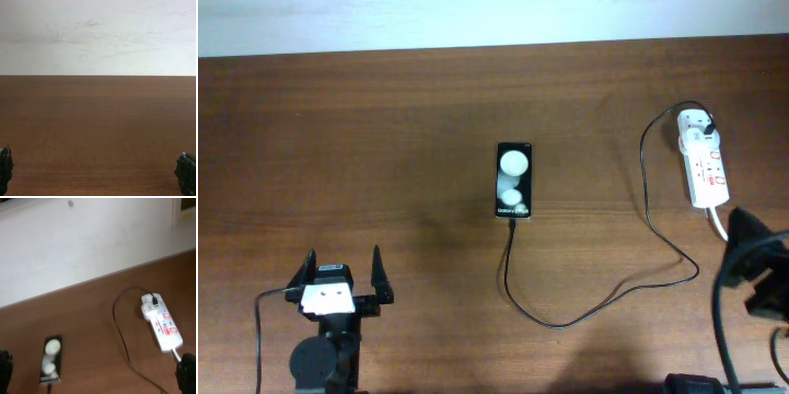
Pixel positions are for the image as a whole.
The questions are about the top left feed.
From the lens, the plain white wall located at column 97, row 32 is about 553 mm away.
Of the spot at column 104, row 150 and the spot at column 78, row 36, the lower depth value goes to the spot at column 104, row 150.
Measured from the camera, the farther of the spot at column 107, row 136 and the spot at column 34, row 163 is the spot at column 107, row 136.
